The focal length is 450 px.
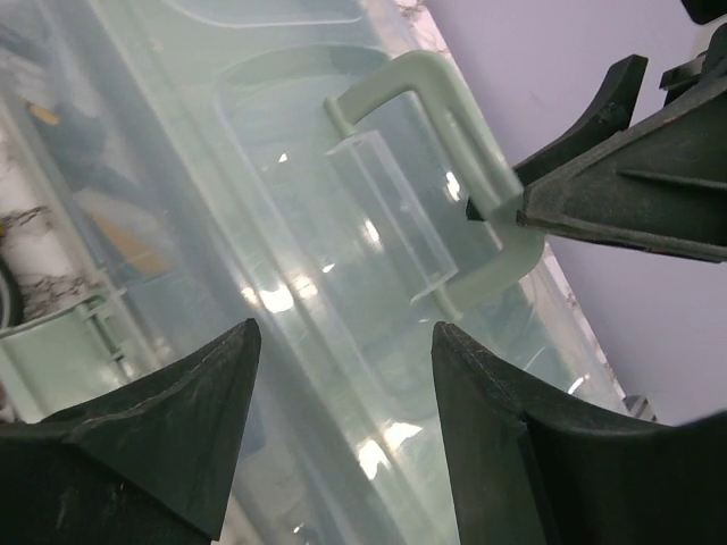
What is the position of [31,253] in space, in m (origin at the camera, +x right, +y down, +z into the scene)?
(-0.231, -0.017, 0.303)

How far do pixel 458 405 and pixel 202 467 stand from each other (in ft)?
0.203

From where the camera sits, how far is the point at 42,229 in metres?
0.311

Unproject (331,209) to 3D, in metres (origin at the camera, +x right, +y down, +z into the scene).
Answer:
(-0.014, -0.028, 0.180)

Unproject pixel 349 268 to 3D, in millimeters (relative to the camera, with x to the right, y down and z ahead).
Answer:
(-7, -4, 176)

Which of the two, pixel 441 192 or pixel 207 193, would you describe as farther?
pixel 441 192

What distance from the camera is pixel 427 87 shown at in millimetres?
194

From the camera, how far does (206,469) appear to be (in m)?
0.099

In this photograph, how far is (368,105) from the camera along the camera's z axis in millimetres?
197

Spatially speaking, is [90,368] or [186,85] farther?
[90,368]

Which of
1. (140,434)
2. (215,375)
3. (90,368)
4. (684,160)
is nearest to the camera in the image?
(140,434)

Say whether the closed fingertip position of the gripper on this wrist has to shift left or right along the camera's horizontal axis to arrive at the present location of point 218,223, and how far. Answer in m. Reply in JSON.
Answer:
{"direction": "left", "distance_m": 0.047}

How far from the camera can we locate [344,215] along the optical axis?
0.183 m

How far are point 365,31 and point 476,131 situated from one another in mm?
77

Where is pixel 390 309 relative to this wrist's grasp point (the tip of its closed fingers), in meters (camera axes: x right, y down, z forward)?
(0.015, -0.007, 0.014)

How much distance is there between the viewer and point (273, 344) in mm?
171

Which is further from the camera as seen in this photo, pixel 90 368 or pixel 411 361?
pixel 90 368

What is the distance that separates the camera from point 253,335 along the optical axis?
143 mm

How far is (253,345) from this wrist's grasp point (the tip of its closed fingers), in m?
0.031

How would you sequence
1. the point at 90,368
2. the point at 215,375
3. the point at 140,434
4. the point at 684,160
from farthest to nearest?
1. the point at 90,368
2. the point at 684,160
3. the point at 215,375
4. the point at 140,434

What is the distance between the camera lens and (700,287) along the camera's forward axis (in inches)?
23.39

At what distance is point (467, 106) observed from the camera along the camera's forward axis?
0.624 ft

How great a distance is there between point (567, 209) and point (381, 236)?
2.67 inches

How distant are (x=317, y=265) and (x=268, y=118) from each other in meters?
0.062

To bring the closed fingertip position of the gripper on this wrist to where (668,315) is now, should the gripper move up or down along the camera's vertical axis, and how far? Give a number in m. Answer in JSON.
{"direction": "down", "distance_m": 0.035}

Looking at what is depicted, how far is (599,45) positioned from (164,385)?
2.244 ft

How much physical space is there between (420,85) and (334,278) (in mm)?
95
